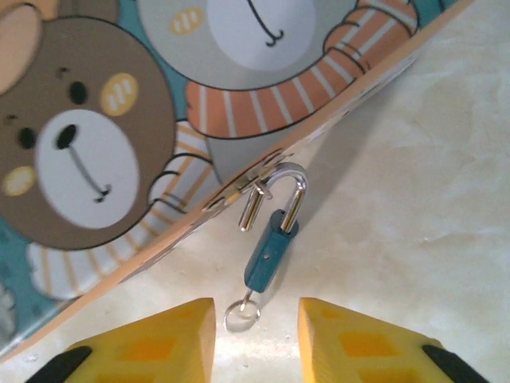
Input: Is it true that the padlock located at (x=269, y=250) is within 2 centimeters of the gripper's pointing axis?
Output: yes
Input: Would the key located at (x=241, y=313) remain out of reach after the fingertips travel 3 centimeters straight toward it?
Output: yes
